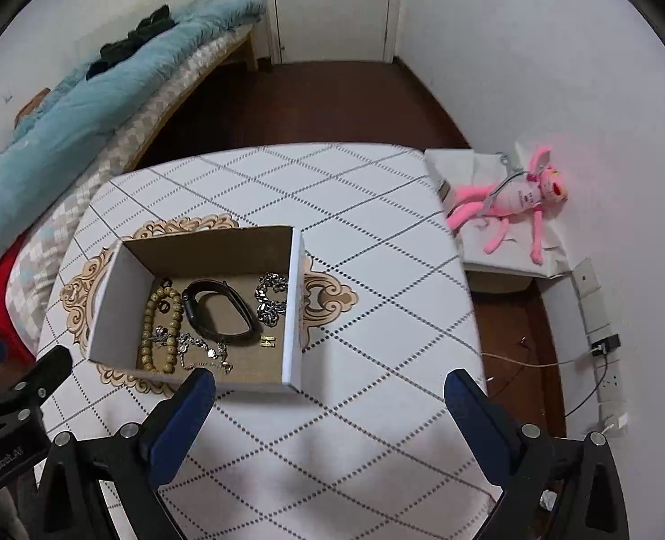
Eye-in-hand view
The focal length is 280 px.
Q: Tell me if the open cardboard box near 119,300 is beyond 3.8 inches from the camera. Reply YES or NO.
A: YES
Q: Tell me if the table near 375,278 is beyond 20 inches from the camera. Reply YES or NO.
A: NO
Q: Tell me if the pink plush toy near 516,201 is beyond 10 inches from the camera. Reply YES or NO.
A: YES
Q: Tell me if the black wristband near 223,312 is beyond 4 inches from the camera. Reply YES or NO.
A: YES
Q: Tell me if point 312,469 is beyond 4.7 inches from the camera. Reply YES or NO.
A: YES
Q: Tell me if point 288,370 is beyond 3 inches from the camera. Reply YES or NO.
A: YES
